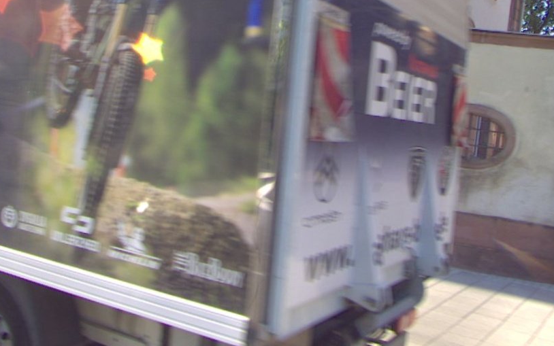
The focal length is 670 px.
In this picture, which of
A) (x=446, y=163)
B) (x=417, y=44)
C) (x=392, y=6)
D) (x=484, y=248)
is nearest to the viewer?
(x=392, y=6)

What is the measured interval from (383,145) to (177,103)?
3.28ft

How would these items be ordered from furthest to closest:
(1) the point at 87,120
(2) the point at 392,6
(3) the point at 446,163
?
(3) the point at 446,163
(2) the point at 392,6
(1) the point at 87,120

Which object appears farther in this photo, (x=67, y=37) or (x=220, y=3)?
(x=67, y=37)

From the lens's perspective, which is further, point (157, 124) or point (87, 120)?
point (87, 120)

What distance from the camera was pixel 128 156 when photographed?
2.58 m

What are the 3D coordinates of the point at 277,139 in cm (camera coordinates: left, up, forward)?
(0, 11, 227)

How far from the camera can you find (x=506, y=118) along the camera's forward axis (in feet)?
28.6

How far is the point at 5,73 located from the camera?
2.90 m

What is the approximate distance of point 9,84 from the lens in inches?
114

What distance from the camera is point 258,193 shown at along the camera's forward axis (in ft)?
7.62

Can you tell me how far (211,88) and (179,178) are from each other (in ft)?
1.13

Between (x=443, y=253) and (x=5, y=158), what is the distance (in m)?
2.28

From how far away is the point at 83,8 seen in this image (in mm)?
2670

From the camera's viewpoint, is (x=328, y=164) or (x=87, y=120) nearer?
(x=328, y=164)

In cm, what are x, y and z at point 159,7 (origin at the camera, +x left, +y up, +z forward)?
(45, 61, 250)

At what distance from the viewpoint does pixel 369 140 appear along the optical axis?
2861 mm

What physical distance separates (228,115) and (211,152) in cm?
14

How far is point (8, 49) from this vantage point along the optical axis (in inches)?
115

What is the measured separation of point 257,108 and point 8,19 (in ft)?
4.45

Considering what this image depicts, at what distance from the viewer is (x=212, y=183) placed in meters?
2.41

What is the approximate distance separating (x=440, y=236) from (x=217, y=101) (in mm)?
1752

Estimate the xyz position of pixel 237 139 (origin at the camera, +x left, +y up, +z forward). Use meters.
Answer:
(0.14, 0.12, 2.37)
